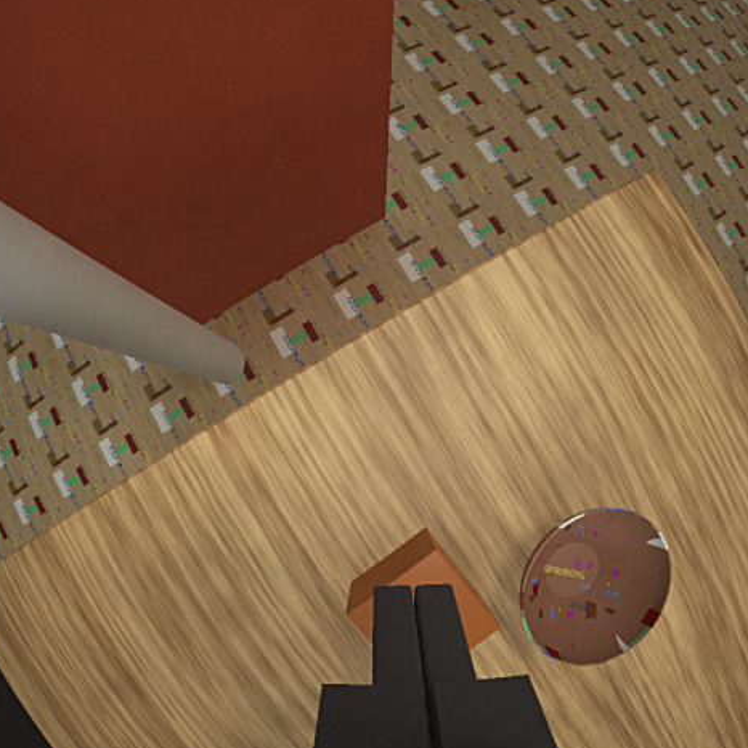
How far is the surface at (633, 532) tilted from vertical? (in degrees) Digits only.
28

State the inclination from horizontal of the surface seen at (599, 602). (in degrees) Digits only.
47

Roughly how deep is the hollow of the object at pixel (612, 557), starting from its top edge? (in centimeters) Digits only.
4.0

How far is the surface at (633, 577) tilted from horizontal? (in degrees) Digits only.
54

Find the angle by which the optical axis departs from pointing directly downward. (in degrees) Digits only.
6

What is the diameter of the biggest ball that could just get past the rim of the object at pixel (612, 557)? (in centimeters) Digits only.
8.1

